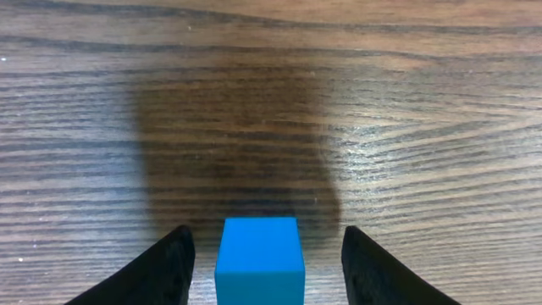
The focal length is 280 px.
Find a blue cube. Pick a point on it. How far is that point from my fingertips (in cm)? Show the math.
Where the fingertips would meet: at (272, 237), depth ≈ 9.8 cm
Blue cube: at (260, 265), depth ≈ 7.8 cm
Ahead = object depth - fingertip depth = 7.8 - 9.8 = -2.0 cm
Right of the fingertips ≈ -0.4 cm
Down from the fingertips ≈ 0.2 cm
Straight-line distance = √(ahead² + right² + down²) = √((-2.0)² + (-0.4)² + 0.2²) = 2.0 cm
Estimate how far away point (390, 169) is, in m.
0.10
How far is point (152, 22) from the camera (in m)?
0.08
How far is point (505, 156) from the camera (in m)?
0.10
